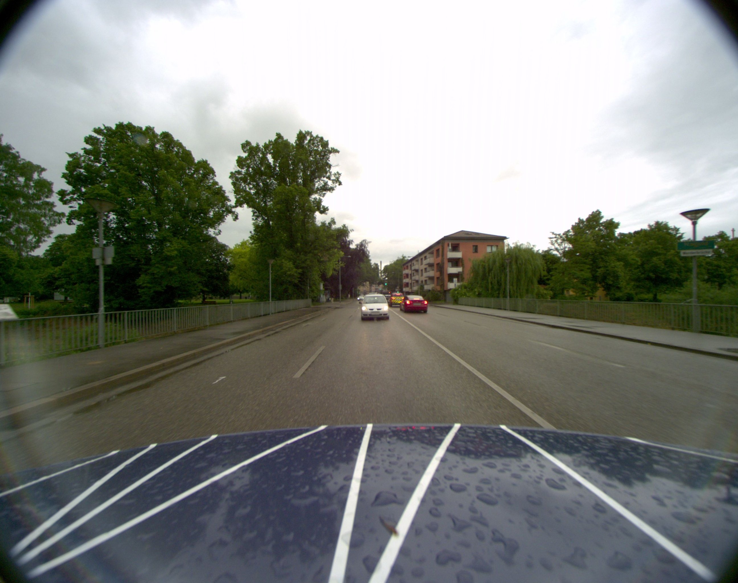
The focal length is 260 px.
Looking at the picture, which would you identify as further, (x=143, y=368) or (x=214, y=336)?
(x=214, y=336)

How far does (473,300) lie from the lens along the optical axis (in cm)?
2878

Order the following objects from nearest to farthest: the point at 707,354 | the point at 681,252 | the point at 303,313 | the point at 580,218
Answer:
the point at 707,354 < the point at 681,252 < the point at 303,313 < the point at 580,218

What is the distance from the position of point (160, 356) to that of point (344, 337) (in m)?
5.51

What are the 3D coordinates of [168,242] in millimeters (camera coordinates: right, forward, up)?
(-21731, 27946, 5630)

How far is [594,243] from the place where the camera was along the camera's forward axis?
114 ft

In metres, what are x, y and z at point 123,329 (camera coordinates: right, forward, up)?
(-7.69, 8.08, -1.09)

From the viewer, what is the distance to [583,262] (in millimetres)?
39951

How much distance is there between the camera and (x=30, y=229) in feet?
131

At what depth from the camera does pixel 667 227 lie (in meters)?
37.6

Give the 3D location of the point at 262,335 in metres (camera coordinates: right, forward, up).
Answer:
(-4.58, 11.04, -1.75)

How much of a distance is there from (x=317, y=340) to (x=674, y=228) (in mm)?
54751

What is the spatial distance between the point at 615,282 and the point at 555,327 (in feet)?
108

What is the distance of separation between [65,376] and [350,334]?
7.71 m

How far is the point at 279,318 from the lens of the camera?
56.2ft

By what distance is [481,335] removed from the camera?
993 centimetres

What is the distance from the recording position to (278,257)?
109 feet

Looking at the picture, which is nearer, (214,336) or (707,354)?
(707,354)

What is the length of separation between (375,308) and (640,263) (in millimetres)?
41709

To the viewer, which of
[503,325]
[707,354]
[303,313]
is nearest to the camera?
[707,354]

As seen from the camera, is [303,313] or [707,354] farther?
[303,313]

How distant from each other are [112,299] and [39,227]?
31.2 metres

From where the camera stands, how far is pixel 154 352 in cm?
751
